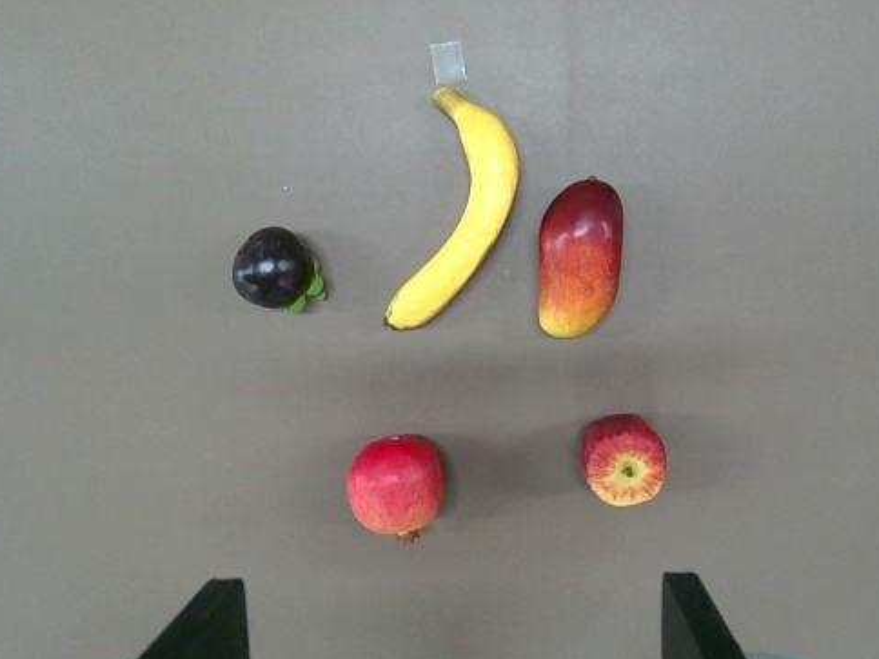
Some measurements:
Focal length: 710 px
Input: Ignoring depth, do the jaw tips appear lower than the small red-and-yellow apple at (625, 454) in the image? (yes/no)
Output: yes
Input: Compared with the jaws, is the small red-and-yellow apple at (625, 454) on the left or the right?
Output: right
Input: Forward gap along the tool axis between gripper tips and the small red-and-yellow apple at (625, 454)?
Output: 36 centimeters
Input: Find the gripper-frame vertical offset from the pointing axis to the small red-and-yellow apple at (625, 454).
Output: down 7 centimeters
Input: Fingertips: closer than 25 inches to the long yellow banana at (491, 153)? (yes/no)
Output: yes
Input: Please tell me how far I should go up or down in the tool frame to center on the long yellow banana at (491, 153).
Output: up 16 centimeters
